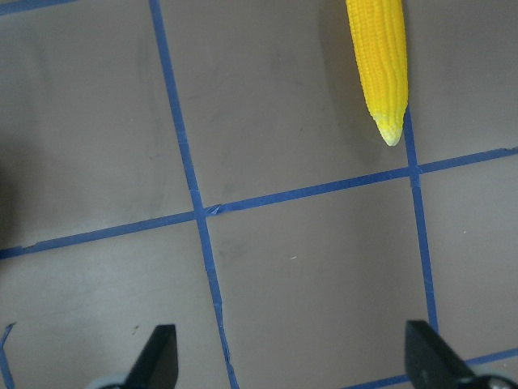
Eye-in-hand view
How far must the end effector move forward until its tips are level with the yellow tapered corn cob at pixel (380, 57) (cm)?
21.2 centimeters in the pointing direction.
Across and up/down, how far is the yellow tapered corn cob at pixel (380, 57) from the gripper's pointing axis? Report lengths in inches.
It's 3.9 inches right and 6.6 inches up.
